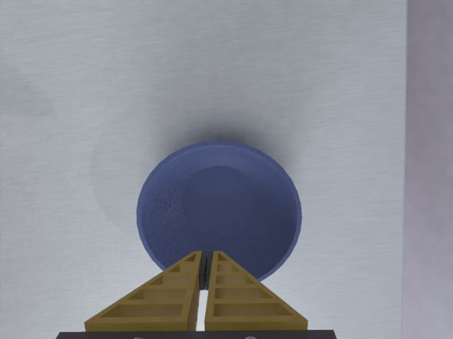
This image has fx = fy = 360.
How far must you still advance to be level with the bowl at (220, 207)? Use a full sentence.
The approach-axis offset between the TCP and the bowl at (220, 207) is 9.3 centimetres.
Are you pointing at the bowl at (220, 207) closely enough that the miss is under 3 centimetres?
yes
